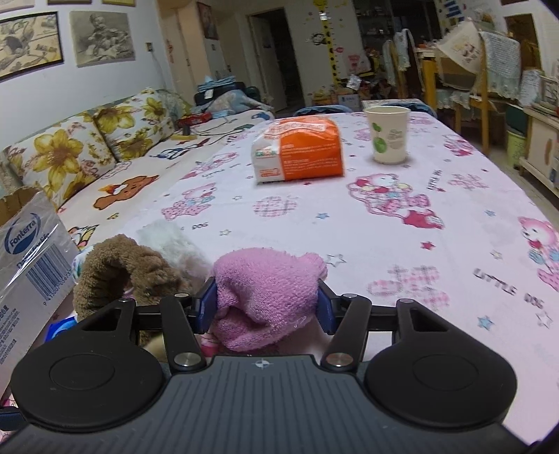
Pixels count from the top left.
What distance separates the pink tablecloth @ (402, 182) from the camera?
267 mm

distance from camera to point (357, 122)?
556 mm

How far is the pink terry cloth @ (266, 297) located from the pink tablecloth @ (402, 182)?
238 mm

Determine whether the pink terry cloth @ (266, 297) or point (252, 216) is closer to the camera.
the pink terry cloth @ (266, 297)

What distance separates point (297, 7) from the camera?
2638 mm

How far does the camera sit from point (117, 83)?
1253 mm

